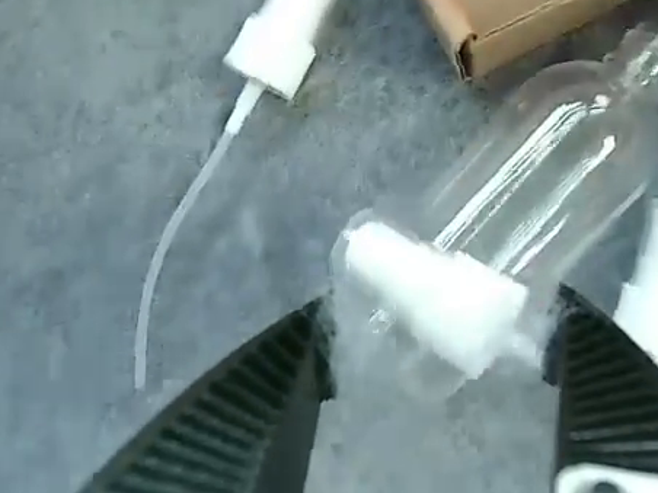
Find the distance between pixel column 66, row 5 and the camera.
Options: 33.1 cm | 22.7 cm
22.7 cm
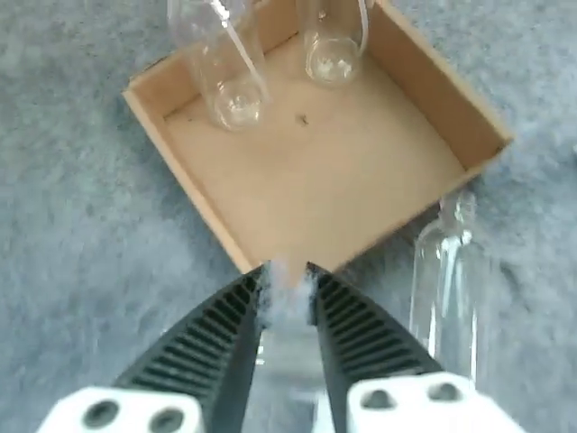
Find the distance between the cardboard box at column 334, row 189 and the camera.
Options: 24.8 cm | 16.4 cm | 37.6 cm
24.8 cm
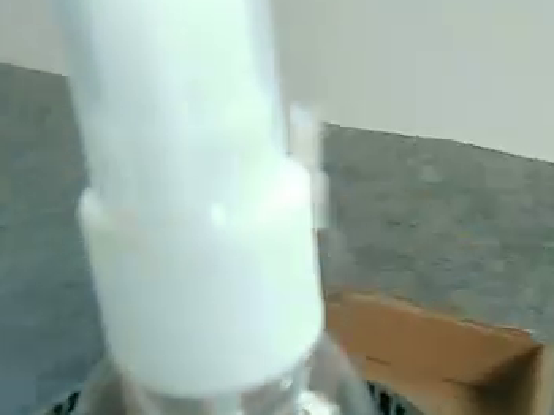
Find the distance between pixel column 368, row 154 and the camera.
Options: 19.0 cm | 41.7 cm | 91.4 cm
41.7 cm
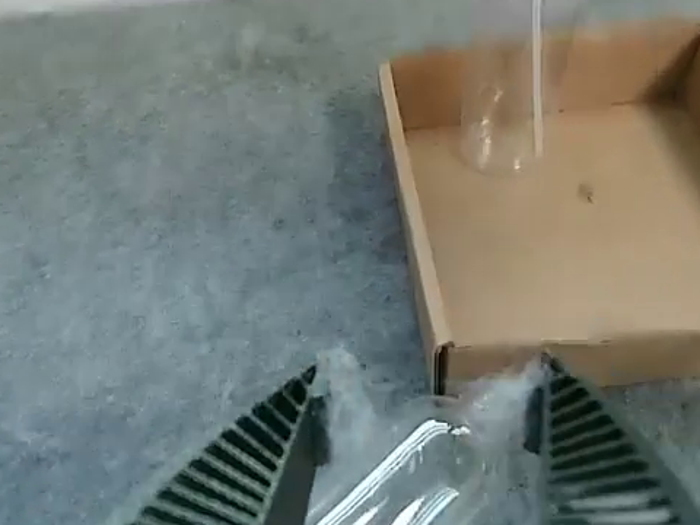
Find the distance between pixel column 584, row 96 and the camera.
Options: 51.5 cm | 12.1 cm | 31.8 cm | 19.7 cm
31.8 cm
